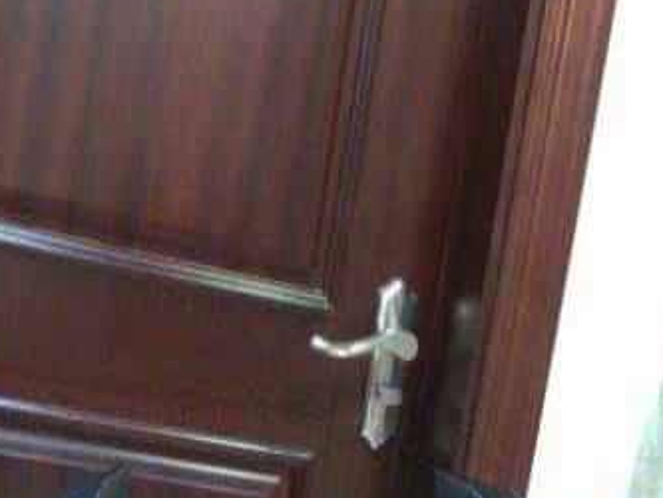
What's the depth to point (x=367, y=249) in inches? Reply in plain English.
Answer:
Point (x=367, y=249) sits about 28.0 inches away.
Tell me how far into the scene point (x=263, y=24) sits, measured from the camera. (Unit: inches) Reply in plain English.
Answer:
Its depth is about 26.2 inches.
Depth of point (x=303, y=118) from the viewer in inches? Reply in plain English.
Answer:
27.0 inches from the camera.
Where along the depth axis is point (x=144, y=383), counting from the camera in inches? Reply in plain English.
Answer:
Estimated at 26.1 inches.
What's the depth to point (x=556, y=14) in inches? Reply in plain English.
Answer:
The depth is 24.6 inches.
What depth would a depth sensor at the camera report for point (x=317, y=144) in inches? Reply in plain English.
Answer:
Estimated at 27.2 inches.
